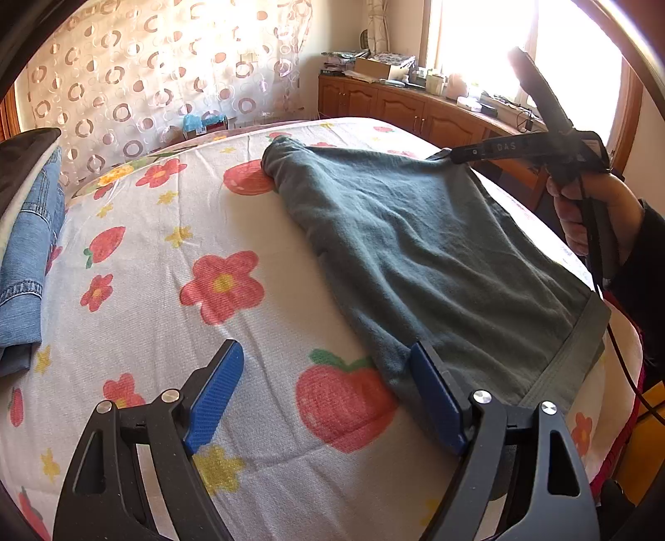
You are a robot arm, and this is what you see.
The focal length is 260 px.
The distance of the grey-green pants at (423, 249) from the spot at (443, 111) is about 132.3 centimeters.
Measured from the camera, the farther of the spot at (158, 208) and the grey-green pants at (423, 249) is the spot at (158, 208).
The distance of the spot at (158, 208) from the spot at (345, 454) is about 24.3 centimeters.
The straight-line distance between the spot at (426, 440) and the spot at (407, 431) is 1.1 centimeters.
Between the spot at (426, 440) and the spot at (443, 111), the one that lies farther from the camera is the spot at (443, 111).
